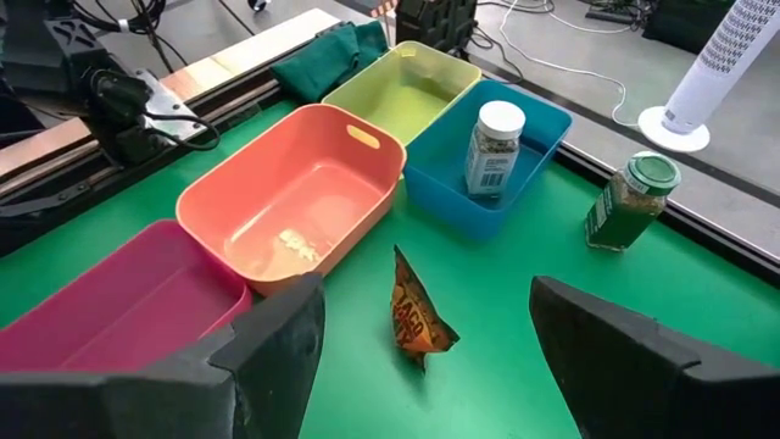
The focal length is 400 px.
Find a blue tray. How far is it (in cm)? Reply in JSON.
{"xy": [436, 150], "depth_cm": 49.0}
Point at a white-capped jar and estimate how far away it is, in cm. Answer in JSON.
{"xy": [494, 146], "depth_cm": 39.4}
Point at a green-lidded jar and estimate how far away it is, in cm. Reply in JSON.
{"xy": [627, 209], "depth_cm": 36.3}
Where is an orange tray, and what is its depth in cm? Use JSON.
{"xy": [283, 207], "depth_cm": 45.2}
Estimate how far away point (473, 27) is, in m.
2.139
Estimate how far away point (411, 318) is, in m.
0.307
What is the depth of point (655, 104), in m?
1.875
